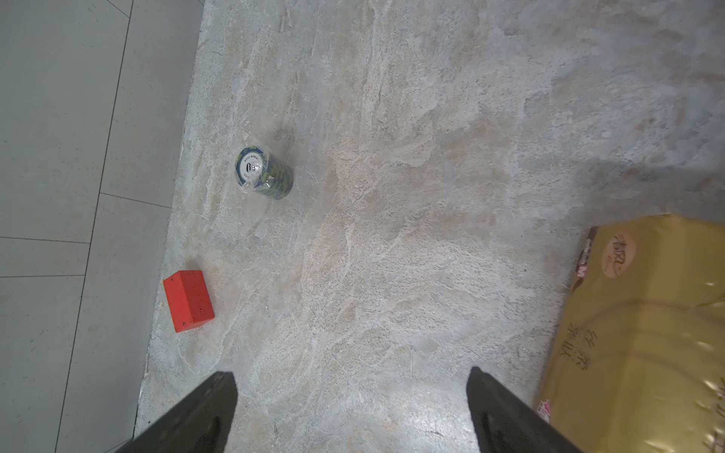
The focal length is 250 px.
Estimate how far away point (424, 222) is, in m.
0.226
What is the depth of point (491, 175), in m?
0.211
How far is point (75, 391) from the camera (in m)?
0.304
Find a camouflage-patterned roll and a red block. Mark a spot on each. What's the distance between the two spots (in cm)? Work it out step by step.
Camouflage-patterned roll: pixel (265, 175), depth ≈ 23.2 cm
Red block: pixel (184, 287), depth ≈ 27.5 cm
Offset in the image plane ≈ 14.5 cm
Depth offset = 27.5 - 23.2 = 4.3 cm
Straight-line distance = √(offset in the image plane² + depth offset²) = √(14.5² + 4.3²) = 15.1 cm
